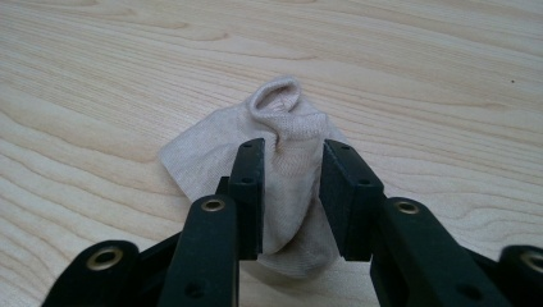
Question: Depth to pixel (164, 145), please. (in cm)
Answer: It's roughly 15.1 cm from the lens.

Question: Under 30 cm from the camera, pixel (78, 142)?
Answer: yes

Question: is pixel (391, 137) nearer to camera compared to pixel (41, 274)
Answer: no

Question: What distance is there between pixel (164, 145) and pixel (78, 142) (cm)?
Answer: I get 4.9 cm.

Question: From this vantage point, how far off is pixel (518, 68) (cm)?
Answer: Close to 17.6 cm.

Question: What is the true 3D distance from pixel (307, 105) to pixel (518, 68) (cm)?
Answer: 13.9 cm

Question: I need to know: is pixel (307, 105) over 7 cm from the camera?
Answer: yes

